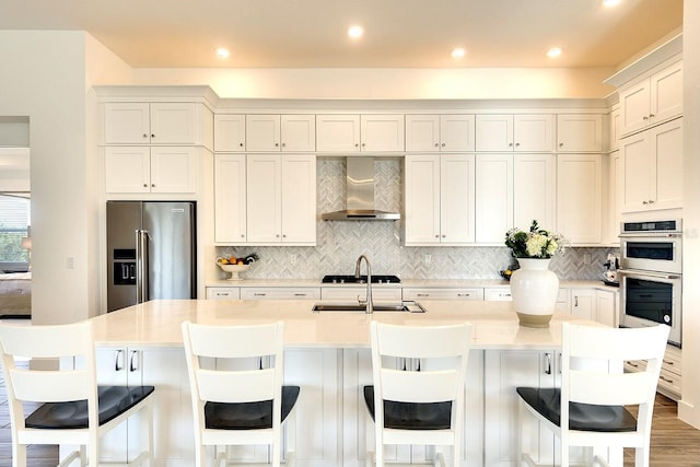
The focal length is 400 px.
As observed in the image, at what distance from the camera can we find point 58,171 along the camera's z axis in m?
3.71

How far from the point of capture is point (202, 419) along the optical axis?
161cm

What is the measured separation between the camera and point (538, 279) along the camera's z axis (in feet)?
6.94

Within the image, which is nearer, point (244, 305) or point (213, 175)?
point (244, 305)

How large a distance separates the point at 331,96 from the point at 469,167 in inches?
68.7

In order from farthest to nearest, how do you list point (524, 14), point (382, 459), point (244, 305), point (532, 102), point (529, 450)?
1. point (532, 102)
2. point (524, 14)
3. point (244, 305)
4. point (529, 450)
5. point (382, 459)

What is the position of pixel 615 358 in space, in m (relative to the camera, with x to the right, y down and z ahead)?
(1.01, 0.47, 1.51)

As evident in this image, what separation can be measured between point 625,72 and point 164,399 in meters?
4.41

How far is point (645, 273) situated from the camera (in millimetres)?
3314

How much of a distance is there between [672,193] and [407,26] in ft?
8.49

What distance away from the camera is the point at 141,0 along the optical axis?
3215 millimetres

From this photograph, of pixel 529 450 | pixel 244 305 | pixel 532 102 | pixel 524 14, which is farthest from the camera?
pixel 532 102

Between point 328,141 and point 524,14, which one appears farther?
point 328,141

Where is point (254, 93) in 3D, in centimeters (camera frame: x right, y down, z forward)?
(-111, -162, 461)

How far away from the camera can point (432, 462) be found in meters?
2.06

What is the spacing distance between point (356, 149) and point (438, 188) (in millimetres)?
989

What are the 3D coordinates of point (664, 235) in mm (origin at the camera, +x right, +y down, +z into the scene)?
(2461, 17, 3123)

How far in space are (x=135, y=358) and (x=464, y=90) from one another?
419 centimetres

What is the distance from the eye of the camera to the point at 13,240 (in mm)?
9305

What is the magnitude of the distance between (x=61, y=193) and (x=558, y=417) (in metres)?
4.26

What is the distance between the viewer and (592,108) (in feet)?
14.0

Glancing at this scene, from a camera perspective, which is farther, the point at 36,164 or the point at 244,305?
the point at 36,164

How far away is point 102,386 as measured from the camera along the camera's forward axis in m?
2.05
